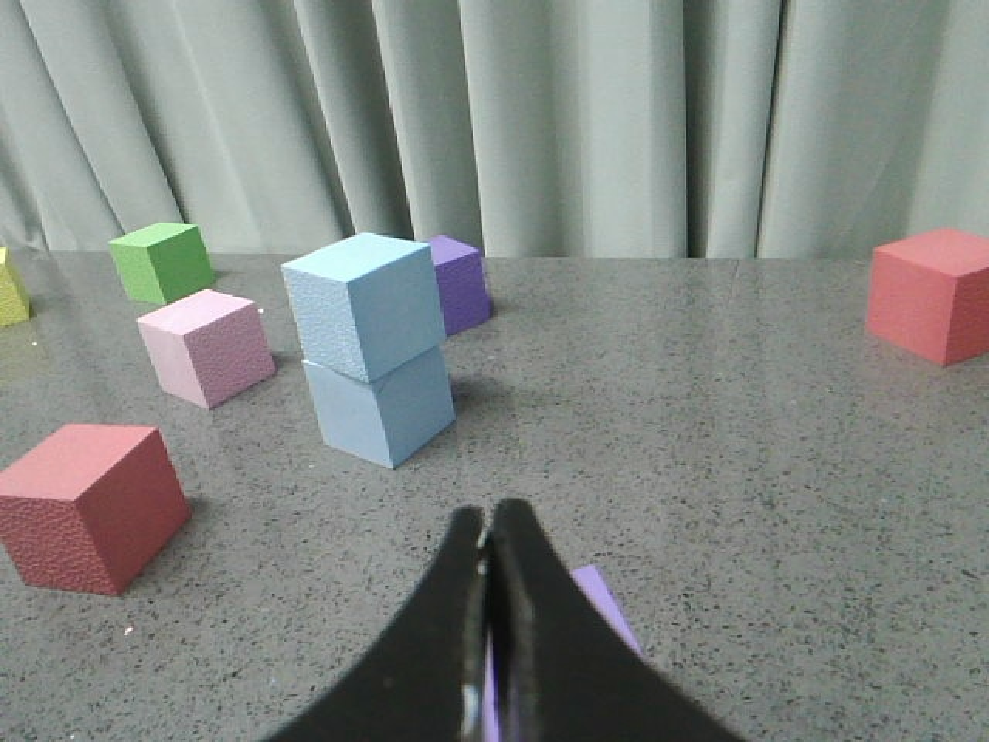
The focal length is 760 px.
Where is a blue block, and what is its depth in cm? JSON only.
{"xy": [362, 292], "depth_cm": 39.6}
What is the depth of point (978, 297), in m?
0.450
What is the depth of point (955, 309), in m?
0.448
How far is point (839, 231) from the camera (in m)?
0.637
